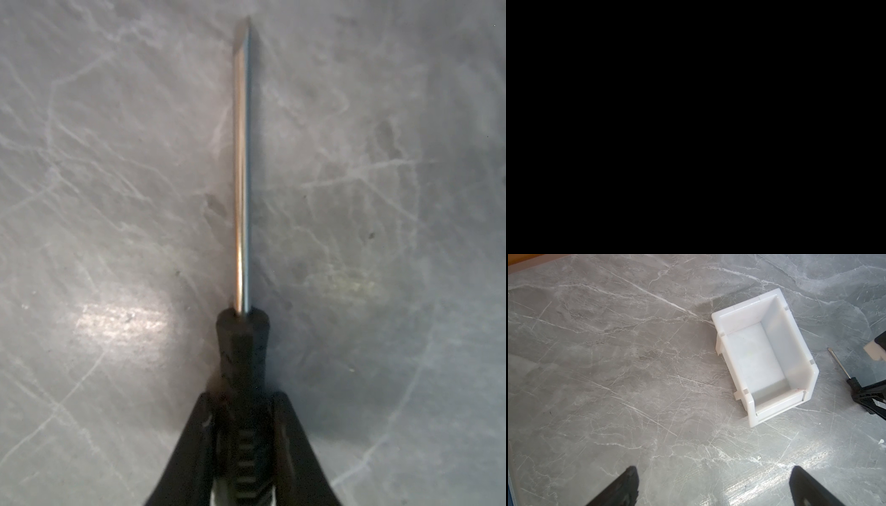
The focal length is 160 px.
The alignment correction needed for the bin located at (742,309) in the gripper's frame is 1.6 inches to the right and 3.0 inches up.
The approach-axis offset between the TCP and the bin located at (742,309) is 8.5 inches.
